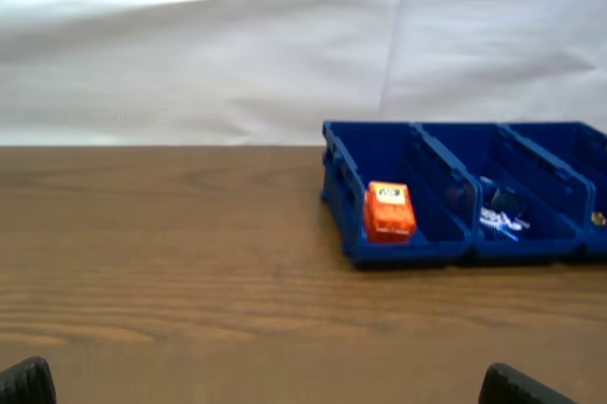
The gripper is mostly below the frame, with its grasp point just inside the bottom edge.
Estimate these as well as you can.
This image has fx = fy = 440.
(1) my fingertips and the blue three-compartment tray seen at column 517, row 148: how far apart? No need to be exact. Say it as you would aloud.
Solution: eighteen inches
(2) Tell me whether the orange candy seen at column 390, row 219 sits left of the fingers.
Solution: no
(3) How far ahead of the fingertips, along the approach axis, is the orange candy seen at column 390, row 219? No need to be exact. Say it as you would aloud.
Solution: eleven inches
